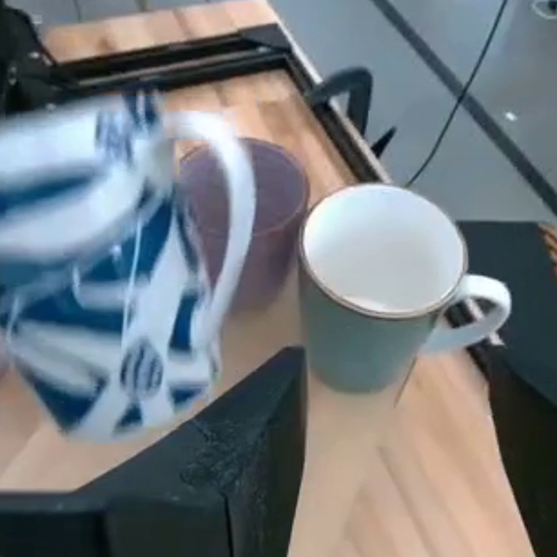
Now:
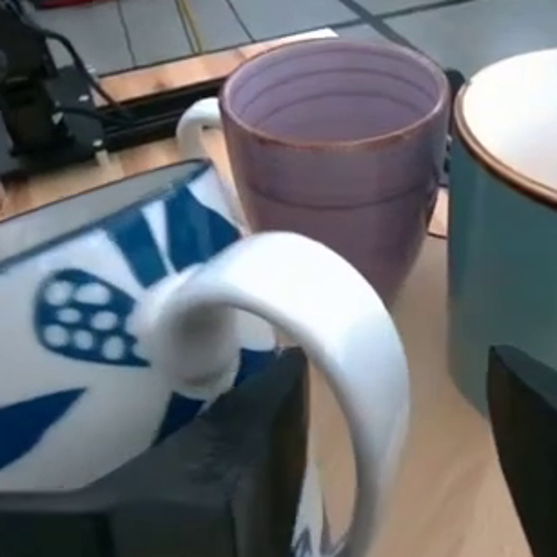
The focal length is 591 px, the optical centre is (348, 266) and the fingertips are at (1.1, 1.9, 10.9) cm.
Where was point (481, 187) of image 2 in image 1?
[309, 285]
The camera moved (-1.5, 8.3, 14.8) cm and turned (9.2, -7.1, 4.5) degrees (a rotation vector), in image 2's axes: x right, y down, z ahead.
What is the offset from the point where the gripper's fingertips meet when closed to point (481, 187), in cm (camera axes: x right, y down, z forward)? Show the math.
Same point in image 1: (309, 285)
Lens distortion: small
With the camera's turn undone = (309, 285) rotated by (-9.2, 7.1, -4.5) degrees = (388, 381)
Disparity in y = 381 - 187 = 194 px
Pixels from centre = 381 - 266 = 115 px
Depth = (focal length * move down - pixels from centre * move ahead) / disparity = (591 * 8.3 - 115 * 14.8) / 194 = (4905.3 - 1702) / 194 = 3203.3 / 194 = 16.5 cm
Right of the camera = (x - centre x) * depth / focal length = (481 - 348) * 16.5 / 591 = 3.7 cm
Down from the camera = (y - centre y) * depth / focal length = (187 - 266) * 16.5 / 591 = -2.2 cm
Offset = (right, down, depth) - fingertips = (3.7, -2.2, 16.5) - (1.1, 1.9, 10.9) = (2.6, -4.1, 5.6) cm
Between the fingers? no
